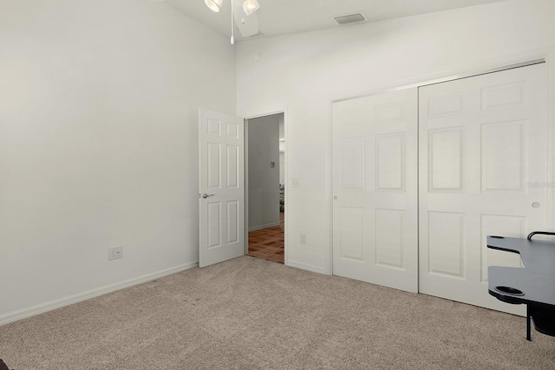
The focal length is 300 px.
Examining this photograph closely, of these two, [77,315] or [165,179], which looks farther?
[165,179]

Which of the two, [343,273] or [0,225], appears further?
[343,273]

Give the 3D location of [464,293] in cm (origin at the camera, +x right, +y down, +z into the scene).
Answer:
(162, 94, 258)

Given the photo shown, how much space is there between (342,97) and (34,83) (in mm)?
2837

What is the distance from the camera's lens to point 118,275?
2.97 m

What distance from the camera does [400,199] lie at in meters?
2.94

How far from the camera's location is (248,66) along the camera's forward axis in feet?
13.6

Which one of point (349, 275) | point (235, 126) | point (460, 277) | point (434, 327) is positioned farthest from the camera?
point (235, 126)

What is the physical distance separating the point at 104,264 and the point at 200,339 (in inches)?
57.1

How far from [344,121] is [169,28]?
2.27 m

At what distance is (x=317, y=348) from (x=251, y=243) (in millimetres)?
3109

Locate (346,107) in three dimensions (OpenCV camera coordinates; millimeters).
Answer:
(763, -856, 3280)

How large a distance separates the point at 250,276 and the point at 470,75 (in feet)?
9.45

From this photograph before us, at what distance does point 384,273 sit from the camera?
3.03 metres

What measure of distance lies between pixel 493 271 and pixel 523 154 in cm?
162

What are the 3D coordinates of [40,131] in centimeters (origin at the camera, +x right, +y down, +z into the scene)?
(-195, -44, 243)

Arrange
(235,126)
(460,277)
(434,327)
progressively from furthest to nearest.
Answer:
(235,126) → (460,277) → (434,327)

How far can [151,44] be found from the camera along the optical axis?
10.6ft

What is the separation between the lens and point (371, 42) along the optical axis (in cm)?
309

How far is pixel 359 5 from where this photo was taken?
2.77 metres

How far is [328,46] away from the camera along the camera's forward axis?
134 inches

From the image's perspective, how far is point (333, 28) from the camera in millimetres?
3356

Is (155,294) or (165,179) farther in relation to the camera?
(165,179)
